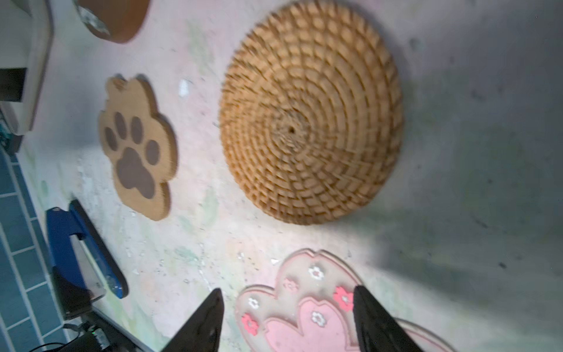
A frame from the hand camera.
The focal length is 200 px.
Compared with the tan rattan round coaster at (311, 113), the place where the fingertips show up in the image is lower.
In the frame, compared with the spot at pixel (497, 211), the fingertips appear lower.
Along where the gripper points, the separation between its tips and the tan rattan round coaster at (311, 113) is 45 mm.
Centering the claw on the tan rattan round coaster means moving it 15 mm right and 72 mm up.
